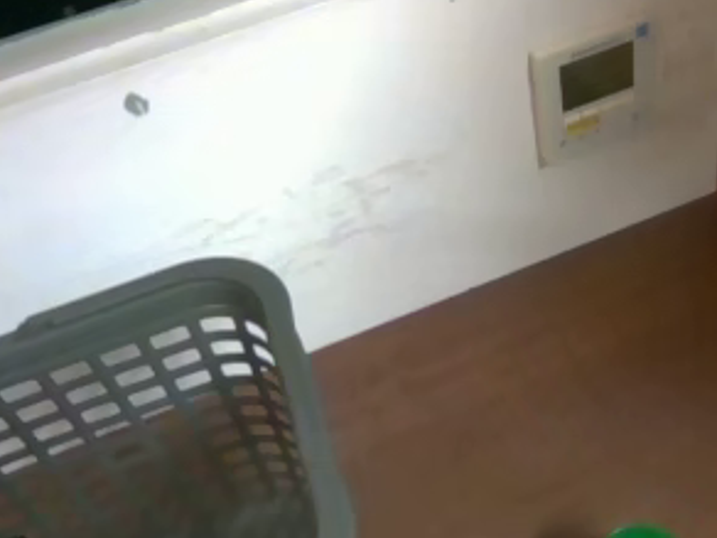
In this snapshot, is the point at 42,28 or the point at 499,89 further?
the point at 499,89

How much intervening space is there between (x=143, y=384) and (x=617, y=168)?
53.2 cm

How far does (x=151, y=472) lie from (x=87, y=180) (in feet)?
0.81

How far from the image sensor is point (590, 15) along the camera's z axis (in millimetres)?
721

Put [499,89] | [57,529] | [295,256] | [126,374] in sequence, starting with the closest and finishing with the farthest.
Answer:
[126,374] < [57,529] < [499,89] < [295,256]

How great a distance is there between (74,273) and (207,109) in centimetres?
19.6

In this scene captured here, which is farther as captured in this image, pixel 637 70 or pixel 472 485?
pixel 637 70

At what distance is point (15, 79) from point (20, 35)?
44 millimetres

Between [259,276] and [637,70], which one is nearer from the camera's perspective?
[259,276]

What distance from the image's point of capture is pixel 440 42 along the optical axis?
69.9 centimetres

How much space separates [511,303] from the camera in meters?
0.86

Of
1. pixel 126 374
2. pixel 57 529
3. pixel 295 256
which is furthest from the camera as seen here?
pixel 295 256

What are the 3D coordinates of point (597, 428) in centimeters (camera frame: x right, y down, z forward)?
(22.3, 14.8, 71.6)

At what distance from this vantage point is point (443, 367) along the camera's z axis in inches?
32.14

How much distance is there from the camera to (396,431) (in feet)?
2.53

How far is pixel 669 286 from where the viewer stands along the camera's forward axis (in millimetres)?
821

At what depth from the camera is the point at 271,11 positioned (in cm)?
64.6

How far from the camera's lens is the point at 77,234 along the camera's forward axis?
72.0cm

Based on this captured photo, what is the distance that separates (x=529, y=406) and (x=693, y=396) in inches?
6.12

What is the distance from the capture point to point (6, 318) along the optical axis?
752 mm

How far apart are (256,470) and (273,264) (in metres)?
0.20

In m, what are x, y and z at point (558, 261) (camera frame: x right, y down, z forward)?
(0.229, -0.008, 0.888)

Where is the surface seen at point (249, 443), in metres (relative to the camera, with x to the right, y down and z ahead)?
(-0.087, 0.144, 0.671)
